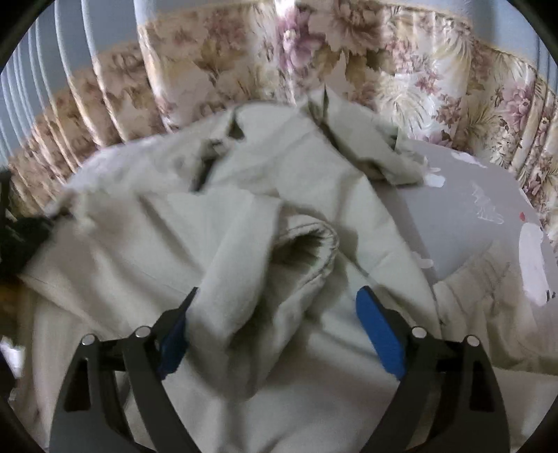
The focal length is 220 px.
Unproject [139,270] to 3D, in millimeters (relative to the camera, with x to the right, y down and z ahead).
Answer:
(-105, 32, 134)

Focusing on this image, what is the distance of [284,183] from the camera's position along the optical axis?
0.511 ft

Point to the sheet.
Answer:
(470, 216)

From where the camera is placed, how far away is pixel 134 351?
51mm

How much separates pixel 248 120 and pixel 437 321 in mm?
251

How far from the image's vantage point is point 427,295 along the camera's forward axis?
0.100m

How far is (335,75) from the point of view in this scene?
0.291 metres

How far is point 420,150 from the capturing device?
0.249 m

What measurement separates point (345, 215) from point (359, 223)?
10mm

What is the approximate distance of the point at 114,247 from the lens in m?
0.146

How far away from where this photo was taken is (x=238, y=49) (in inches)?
12.01

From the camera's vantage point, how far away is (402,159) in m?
0.186

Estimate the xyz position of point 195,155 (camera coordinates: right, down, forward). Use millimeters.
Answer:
(-91, -79, 210)

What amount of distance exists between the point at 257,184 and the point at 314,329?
110 mm

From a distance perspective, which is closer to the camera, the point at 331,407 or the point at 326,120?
the point at 331,407

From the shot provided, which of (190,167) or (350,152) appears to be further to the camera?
(190,167)

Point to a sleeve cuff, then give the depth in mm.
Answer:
(307, 244), 121 mm

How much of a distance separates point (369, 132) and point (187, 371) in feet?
0.738

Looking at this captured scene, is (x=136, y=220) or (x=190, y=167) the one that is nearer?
(x=136, y=220)
